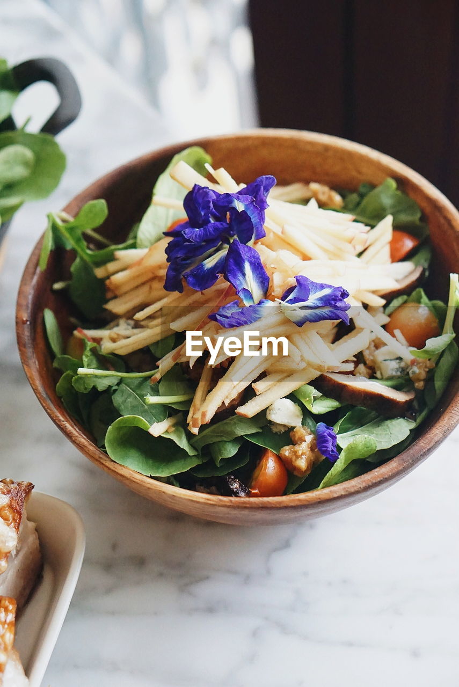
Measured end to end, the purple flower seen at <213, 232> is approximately 7.4 centimetres.
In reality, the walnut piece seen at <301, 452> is 2.1 centimetres wide.
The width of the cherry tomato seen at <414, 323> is 2.1 centimetres.
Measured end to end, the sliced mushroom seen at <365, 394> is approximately 4.9 centimetres.
